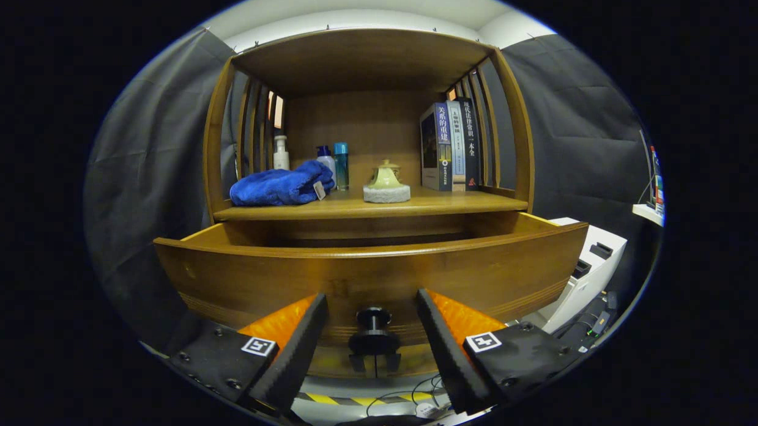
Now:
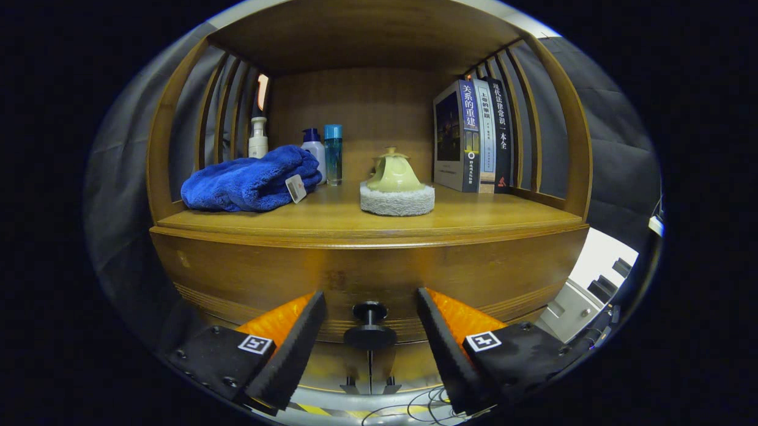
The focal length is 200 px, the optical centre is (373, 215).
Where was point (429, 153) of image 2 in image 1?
[418, 162]
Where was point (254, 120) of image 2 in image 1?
[277, 138]
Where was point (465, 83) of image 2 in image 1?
[440, 105]
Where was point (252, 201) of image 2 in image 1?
[296, 197]
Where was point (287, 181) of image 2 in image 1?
[314, 185]
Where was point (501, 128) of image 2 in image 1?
[470, 139]
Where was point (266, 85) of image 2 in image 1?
[282, 106]
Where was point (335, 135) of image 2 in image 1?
[343, 151]
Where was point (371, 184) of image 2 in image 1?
[369, 185]
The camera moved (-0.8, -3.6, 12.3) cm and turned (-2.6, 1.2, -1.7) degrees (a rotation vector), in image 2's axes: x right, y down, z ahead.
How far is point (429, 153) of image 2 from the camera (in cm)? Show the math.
In image 1: (418, 162)
Lens distortion: too large to triangulate
Depth ~ 48.6 cm
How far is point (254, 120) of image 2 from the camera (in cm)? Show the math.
In image 1: (277, 138)
Lens distortion: too large to triangulate
Depth ~ 34.2 cm
